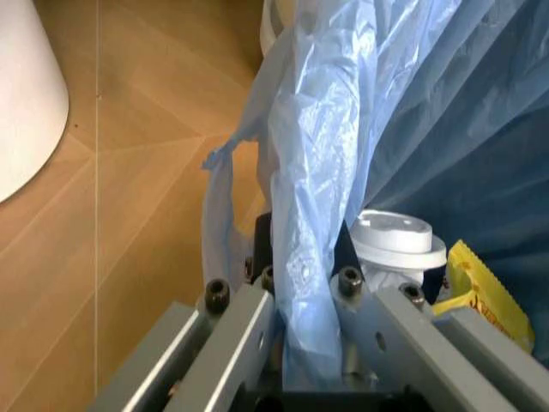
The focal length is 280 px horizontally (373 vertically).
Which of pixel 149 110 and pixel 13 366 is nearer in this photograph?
pixel 13 366

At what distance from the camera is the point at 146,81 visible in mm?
602

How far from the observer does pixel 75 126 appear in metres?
0.528

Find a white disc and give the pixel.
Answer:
(396, 240)

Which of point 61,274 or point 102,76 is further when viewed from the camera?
point 102,76

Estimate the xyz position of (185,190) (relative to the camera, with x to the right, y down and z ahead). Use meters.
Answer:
(-0.160, -0.023, 0.517)

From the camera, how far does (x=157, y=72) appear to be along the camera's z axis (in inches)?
24.33

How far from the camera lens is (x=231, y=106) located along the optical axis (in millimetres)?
614

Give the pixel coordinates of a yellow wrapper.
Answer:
(480, 296)

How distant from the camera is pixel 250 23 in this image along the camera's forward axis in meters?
0.740

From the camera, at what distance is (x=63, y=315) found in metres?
0.405

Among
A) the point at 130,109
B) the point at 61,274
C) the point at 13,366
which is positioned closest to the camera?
the point at 13,366

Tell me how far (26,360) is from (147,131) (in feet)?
1.091

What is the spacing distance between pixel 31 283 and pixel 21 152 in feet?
0.516

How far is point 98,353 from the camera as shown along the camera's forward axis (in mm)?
394

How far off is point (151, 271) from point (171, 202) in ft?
0.332

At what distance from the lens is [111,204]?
0.481 metres

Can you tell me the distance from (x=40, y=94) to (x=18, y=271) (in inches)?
8.37

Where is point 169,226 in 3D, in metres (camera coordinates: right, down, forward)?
(-0.179, 0.026, 0.485)
